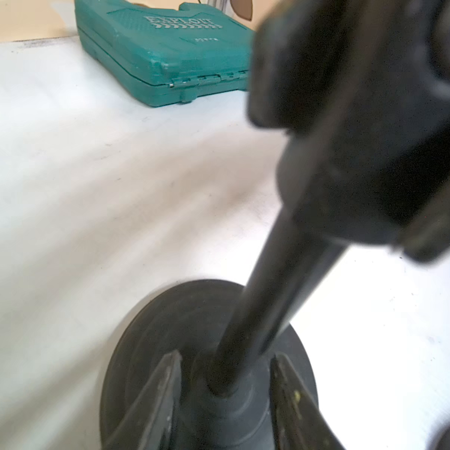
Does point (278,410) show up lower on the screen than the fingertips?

yes

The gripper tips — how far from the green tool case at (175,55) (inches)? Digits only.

11.7

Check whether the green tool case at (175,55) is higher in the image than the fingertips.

yes

